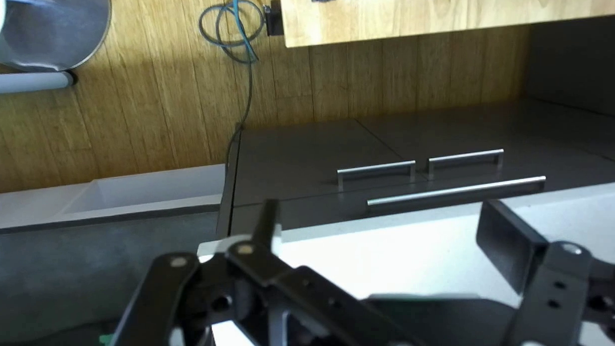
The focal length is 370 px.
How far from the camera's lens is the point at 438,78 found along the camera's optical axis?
4.611 ft

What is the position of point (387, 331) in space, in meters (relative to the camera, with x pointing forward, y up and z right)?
(0.073, -0.032, 0.016)

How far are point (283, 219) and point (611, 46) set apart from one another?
3.678 ft

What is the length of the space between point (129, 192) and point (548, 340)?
137.7 cm

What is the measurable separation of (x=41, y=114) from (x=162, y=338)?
151.3cm

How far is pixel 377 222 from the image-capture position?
57.1 cm

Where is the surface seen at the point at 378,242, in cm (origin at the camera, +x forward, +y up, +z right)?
(56.4, -10.8, 10.9)

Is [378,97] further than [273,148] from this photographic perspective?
Yes

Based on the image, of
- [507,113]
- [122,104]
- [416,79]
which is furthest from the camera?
[416,79]

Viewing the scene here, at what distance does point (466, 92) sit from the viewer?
144.0 centimetres

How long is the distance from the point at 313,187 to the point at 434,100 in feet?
2.904

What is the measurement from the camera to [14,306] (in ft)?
3.092

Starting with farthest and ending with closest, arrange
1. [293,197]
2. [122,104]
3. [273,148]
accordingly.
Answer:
[122,104], [273,148], [293,197]

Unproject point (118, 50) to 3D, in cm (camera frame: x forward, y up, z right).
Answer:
(124.6, 41.2, -63.8)

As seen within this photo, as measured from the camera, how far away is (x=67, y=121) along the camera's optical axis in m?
1.300

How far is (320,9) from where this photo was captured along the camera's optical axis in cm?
58.7

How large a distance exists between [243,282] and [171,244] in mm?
907

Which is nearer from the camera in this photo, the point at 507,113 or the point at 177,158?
the point at 507,113

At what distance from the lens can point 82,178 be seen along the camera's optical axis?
137.4 cm

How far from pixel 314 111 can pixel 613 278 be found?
4.291ft

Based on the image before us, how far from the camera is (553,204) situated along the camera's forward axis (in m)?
0.588

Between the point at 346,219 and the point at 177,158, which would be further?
the point at 177,158

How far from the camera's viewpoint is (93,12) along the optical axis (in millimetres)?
1194
